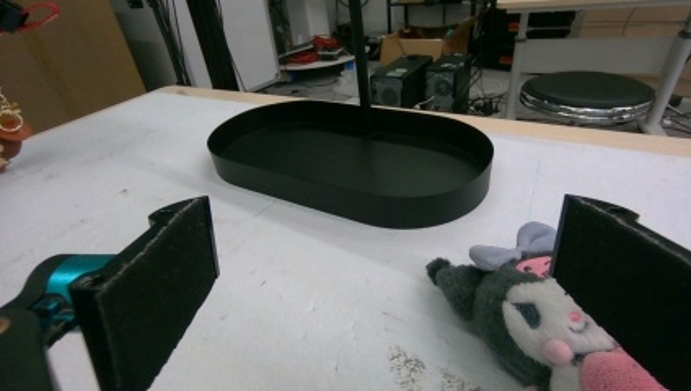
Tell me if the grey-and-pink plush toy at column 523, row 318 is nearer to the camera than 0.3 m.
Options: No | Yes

Yes

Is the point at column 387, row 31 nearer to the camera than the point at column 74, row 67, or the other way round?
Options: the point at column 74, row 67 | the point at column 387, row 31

the point at column 74, row 67

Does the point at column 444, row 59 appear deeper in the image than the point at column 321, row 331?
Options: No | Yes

Yes

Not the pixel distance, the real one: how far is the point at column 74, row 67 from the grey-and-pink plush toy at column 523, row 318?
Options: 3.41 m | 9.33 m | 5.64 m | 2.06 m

2.06 m

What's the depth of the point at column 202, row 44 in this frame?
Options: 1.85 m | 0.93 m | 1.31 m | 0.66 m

1.31 m

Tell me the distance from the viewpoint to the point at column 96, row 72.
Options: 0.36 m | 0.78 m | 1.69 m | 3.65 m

1.69 m

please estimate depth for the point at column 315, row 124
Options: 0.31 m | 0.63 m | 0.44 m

0.44 m

